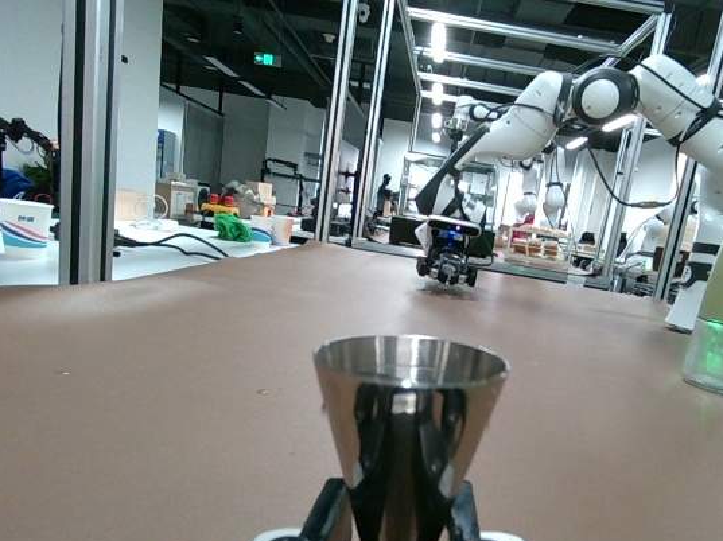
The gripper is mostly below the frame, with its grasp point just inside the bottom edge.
Measured at the fingertips, my distance to the steel jigger at pixel [409, 464] is 0.07m.
